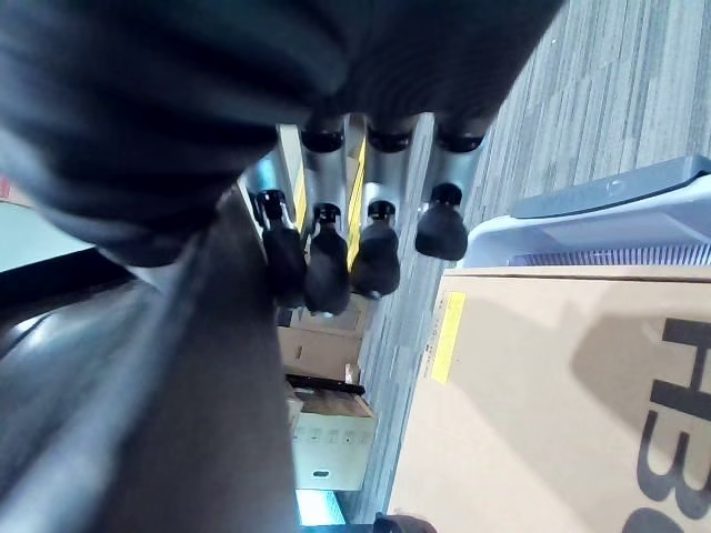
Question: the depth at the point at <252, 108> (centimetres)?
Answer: Maybe 6.2 centimetres.

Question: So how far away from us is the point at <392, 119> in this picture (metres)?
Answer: I'd say 0.091 metres.

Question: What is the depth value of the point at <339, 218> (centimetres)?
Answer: Looks like 11.7 centimetres.

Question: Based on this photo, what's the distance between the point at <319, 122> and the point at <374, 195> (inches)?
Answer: approx 1.7 inches

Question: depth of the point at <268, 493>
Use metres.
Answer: Estimated at 0.085 metres.

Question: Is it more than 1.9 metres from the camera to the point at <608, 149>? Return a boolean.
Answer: False

